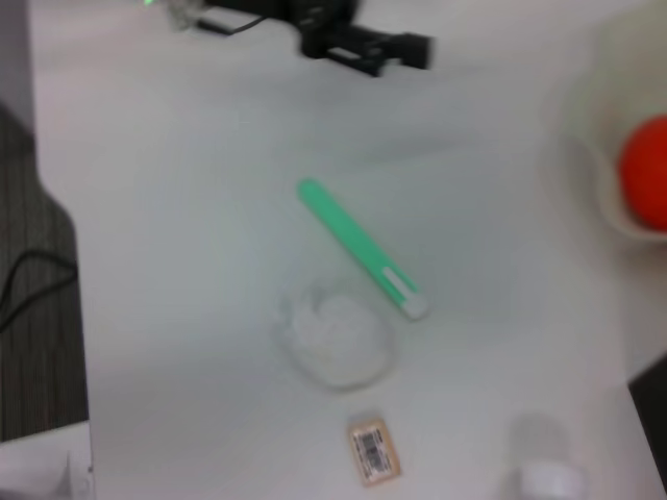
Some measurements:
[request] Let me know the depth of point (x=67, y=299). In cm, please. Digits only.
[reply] 131.2
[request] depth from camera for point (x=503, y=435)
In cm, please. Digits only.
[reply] 36.8
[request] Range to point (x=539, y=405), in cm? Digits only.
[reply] 37.4
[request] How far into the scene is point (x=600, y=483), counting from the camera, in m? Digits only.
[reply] 0.352
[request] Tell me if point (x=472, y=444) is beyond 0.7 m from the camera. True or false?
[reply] False
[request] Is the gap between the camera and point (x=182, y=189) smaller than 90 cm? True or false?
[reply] True
